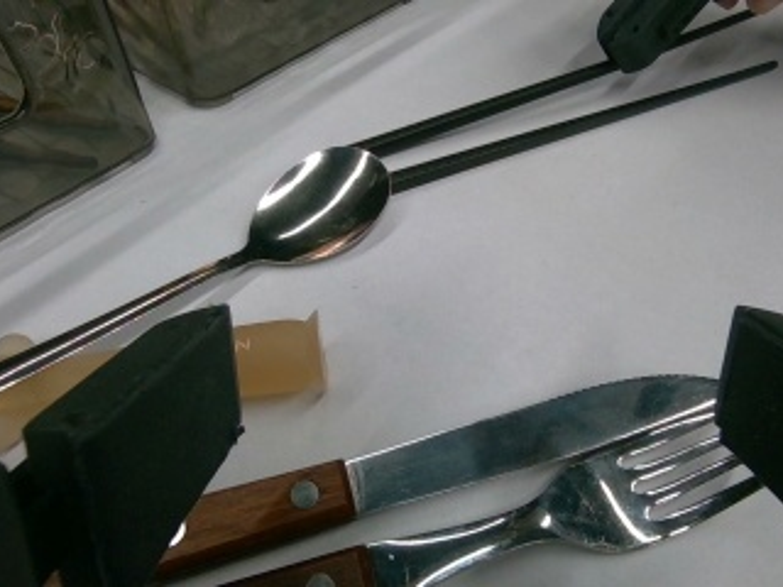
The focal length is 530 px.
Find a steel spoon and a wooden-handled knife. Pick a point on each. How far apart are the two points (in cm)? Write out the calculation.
Steel spoon: pixel (321, 204), depth ≈ 16.9 cm
Wooden-handled knife: pixel (500, 446), depth ≈ 12.8 cm
Difference in the image plane ≈ 8.3 cm
Depth difference = 16.9 − 12.8 = 4.1 cm
Distance = √(difference in the image plane² + depth difference²) = √(8.3² + 4.1²) = 9.3 cm
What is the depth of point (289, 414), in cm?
13.3
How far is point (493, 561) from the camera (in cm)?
11.2
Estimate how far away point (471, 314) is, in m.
0.158
